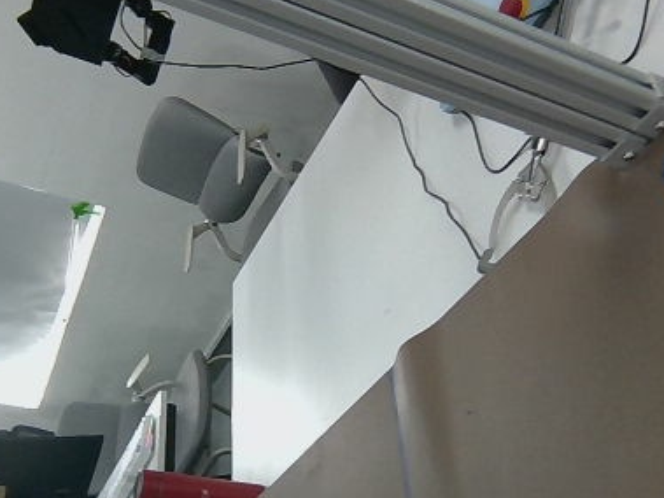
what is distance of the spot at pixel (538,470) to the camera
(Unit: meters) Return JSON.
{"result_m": 0.652}

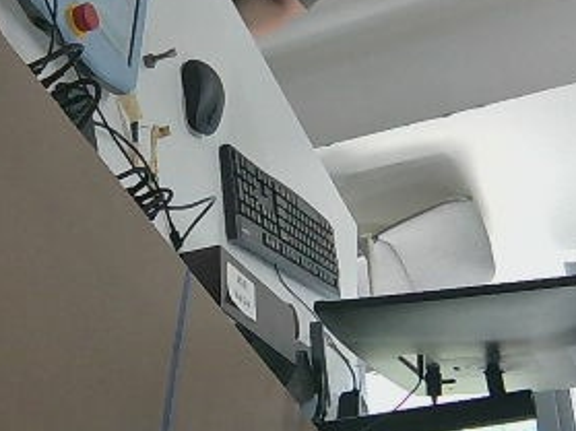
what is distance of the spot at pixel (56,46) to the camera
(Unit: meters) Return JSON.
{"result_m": 0.976}

